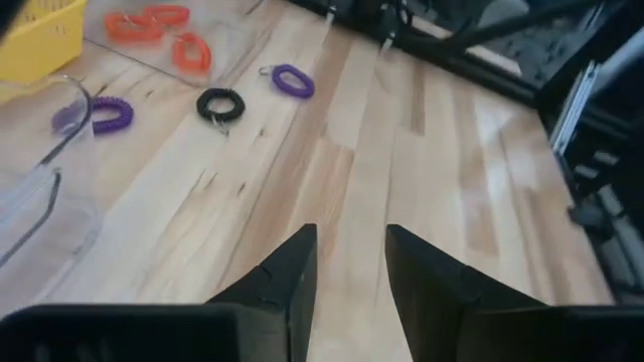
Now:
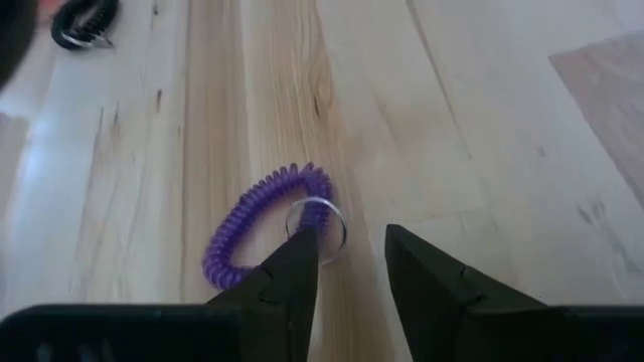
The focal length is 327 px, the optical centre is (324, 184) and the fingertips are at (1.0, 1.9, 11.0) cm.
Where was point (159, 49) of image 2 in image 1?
[253, 160]
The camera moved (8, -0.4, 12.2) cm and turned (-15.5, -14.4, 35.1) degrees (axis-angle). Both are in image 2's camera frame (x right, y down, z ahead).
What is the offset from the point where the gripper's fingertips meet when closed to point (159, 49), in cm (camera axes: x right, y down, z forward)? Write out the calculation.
Match in image 1: (253, 160)
Lens distortion: small
With the camera's turn undone = (253, 160) rotated by (15.5, 14.4, -35.1) degrees = (303, 97)
Disparity in x = 303 - 159 = 144 px
Pixels from centre = 303 - 324 = -21 px
Depth = (focal length * move right - pixels from centre * move ahead) / disparity = (327 * 8 - (-21) * 12.2) / 144 = (2616 - (-256.2)) / 144 = 2872.2 / 144 = 19.9 cm
Right of the camera = (x - centre x) * depth / focal length = (159 - 324) * 19.9 / 327 = -10.0 cm
Down from the camera = (y - centre y) * depth / focal length = (49 - 184) * 19.9 / 327 = -8.2 cm
From the fingertips = (right, down, depth) - fingertips = (-10.0, -8.2, 19.9) - (1.0, 1.9, 11.0) = (-11.0, -10.1, 8.9) cm
Is that point where the fingertips would close? no
